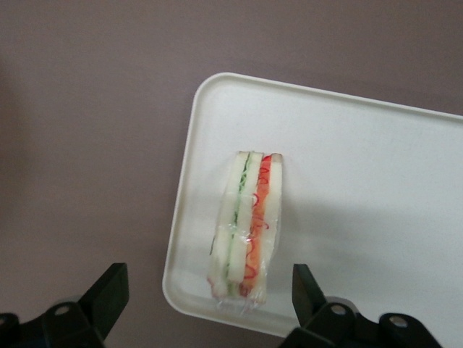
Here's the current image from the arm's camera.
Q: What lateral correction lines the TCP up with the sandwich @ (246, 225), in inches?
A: 0.9 inches to the right
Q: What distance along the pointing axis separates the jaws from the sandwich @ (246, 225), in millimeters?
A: about 74 millimeters
